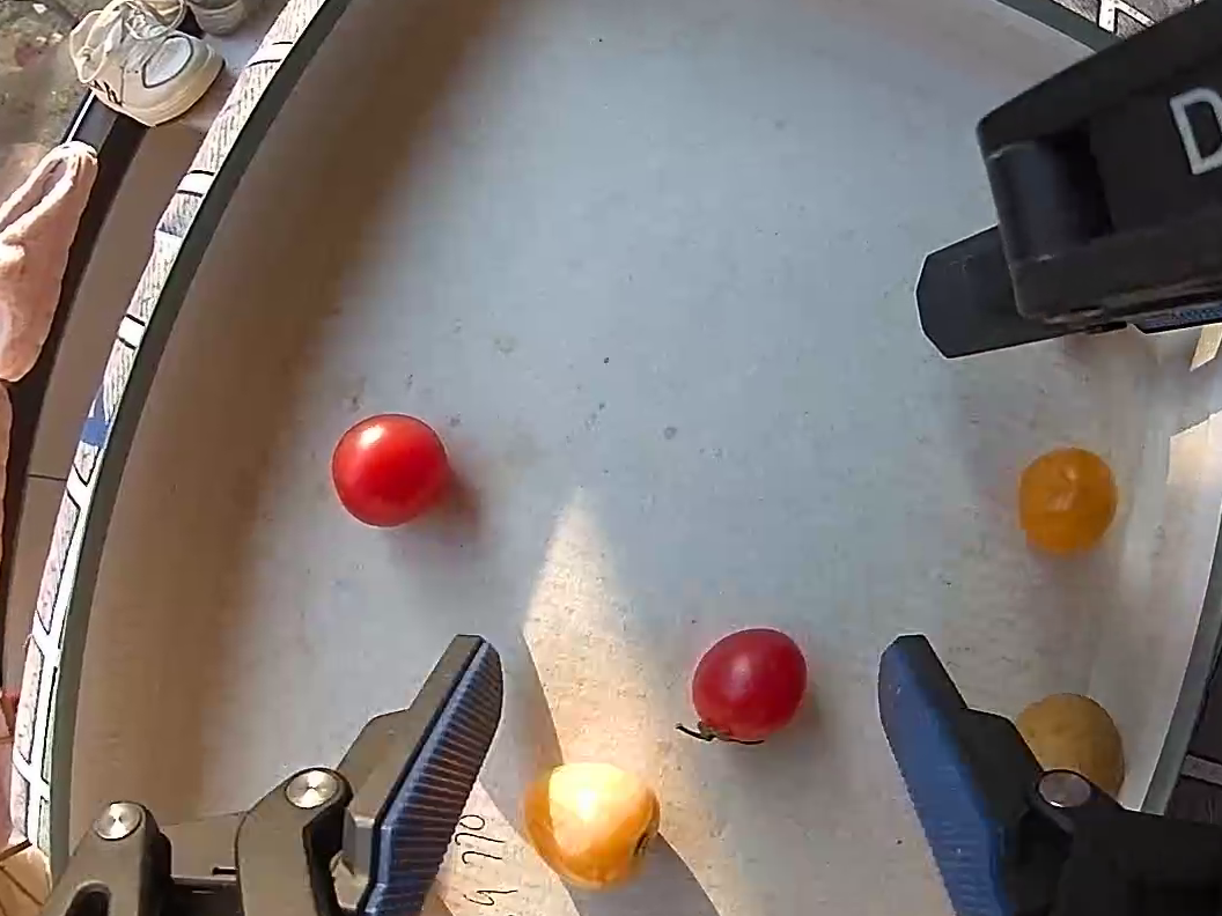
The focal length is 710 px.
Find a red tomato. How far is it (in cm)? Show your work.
Position in the image: (748, 685)
Endpoints: (693, 671), (802, 702)
Size in the image = √((802 − 693)² + (702 − 671)²) = 113 px
Real size ≈ 2.0 cm
Depth = focal length × real size ÷ size in the image = 710 × 2.0 ÷ 113 = 12.6 cm
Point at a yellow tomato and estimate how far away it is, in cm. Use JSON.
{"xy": [591, 822], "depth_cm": 11.1}
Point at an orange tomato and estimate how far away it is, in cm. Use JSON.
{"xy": [1065, 500], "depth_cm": 12.7}
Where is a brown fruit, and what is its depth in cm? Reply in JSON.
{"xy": [1077, 734], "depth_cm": 11.7}
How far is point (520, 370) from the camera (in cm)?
13.9
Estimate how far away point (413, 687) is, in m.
0.130
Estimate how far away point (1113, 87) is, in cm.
4.3
